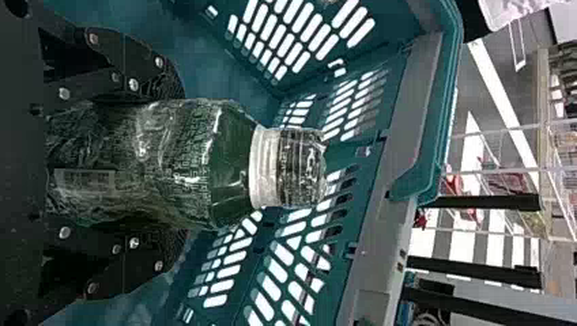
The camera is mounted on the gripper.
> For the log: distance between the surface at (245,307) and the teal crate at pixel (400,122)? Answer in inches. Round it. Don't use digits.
Seven inches.
